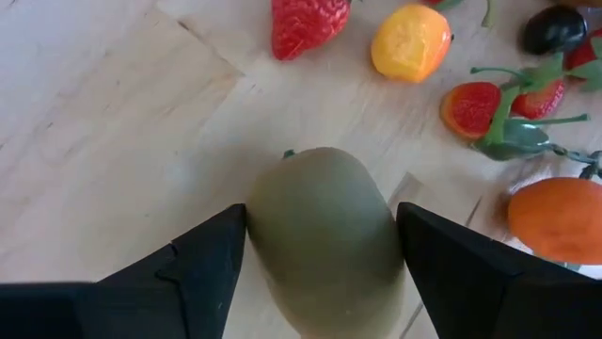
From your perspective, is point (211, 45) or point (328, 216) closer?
point (328, 216)

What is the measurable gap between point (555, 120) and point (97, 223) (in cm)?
23.3

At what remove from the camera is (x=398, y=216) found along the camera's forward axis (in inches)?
4.12

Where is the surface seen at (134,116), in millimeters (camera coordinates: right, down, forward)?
(-64, -20, 119)

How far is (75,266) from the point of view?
0.113 metres

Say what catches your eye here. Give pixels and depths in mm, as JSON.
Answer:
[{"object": "olive-green fruit", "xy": [324, 236], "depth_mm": 90}]

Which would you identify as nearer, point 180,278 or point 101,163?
point 180,278

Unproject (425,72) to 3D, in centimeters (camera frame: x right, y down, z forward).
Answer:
(5.4, -4.1, 12.8)

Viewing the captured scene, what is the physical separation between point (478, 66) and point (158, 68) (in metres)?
0.155

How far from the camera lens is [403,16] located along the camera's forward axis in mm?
122

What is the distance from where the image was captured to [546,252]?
0.143 m

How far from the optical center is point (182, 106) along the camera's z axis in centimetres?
12.3

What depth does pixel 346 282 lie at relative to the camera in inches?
3.55

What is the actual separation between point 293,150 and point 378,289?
0.066 metres

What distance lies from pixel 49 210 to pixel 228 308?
0.079 meters

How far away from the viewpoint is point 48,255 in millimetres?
111

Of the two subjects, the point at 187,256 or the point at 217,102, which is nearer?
the point at 187,256

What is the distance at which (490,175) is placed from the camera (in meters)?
0.160
